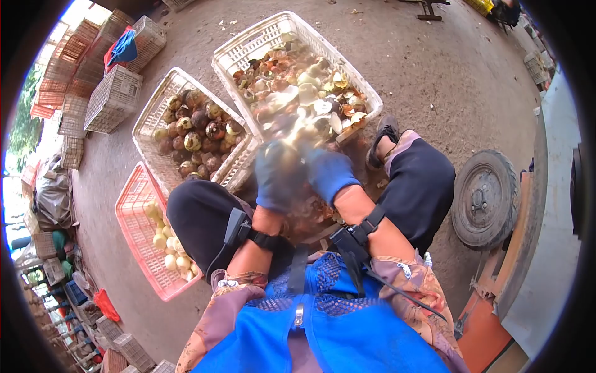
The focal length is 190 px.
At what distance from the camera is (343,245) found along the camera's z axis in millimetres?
296

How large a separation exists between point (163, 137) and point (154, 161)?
0.14m

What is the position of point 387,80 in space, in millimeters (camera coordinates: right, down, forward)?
(407, -484, 665)

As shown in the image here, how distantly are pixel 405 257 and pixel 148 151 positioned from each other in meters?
0.87

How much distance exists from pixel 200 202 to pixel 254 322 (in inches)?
9.14

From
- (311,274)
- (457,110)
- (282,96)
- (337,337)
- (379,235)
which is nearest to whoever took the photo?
(337,337)

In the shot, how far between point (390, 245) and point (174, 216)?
401 mm

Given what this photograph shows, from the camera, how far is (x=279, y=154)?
0.35 metres

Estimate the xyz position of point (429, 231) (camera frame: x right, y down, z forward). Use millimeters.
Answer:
(246, 75, 282)

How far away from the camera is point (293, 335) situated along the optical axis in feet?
0.55

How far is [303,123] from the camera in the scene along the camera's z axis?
470mm

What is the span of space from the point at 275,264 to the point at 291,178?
218mm

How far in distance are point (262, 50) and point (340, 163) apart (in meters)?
0.60

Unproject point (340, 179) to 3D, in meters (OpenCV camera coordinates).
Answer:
(0.083, -0.019, 0.343)

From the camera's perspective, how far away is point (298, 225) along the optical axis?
0.74 meters

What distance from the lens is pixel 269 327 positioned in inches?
6.81

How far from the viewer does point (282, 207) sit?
368 millimetres

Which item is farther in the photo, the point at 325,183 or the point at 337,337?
the point at 325,183

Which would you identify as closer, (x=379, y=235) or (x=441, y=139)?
(x=379, y=235)

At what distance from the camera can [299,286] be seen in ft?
1.01

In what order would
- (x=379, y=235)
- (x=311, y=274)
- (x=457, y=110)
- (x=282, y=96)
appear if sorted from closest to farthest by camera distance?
(x=379, y=235)
(x=311, y=274)
(x=282, y=96)
(x=457, y=110)

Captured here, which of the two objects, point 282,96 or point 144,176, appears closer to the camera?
point 282,96

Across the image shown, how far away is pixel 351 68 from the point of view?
17.17 inches
